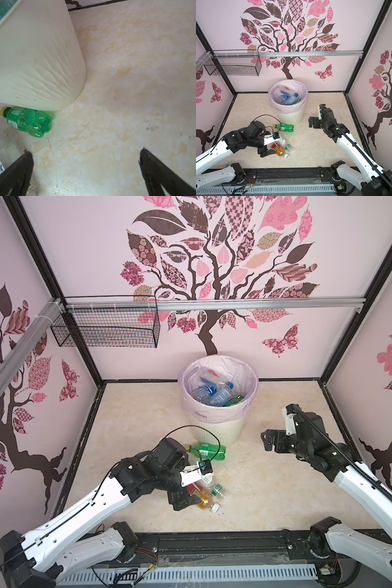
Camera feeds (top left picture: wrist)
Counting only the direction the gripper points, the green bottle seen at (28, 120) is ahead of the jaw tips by 16 centimeters.
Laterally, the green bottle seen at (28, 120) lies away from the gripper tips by 14 centimeters to the left.
